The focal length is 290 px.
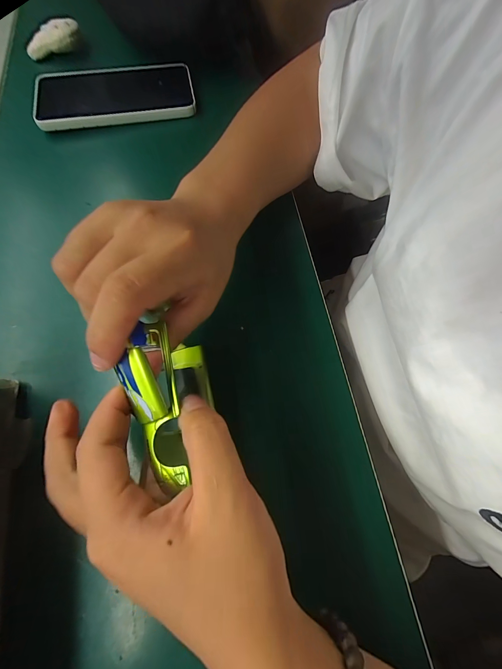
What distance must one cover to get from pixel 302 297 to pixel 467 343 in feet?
0.881

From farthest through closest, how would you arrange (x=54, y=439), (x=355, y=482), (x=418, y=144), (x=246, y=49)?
(x=355, y=482), (x=246, y=49), (x=418, y=144), (x=54, y=439)

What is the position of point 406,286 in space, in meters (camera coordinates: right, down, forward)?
(0.105, -0.032, 0.197)

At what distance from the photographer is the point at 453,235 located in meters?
0.165

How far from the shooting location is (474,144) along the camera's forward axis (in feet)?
0.524

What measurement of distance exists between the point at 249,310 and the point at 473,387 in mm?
304

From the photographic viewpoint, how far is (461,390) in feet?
0.550

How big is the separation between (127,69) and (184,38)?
0.234ft

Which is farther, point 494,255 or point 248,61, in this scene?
point 248,61

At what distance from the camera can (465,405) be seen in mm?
165

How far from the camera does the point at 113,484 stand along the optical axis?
0.388ft

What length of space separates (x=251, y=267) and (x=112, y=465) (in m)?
0.306

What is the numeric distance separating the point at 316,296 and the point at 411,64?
0.270 metres

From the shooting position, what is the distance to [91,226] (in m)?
0.144

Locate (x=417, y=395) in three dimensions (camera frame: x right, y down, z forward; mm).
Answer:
(110, 40, 193)

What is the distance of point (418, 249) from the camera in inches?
7.47

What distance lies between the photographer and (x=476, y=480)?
0.538 ft

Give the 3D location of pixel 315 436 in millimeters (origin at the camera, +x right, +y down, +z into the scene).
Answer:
(99, 158, 451)

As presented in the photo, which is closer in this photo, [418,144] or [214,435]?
[214,435]

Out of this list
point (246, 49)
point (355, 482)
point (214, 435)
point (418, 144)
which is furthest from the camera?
point (355, 482)

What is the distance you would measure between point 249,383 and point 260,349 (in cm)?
5.9

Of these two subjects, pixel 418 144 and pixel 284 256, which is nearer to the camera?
pixel 418 144

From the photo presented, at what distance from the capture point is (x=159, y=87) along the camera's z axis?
0.350m
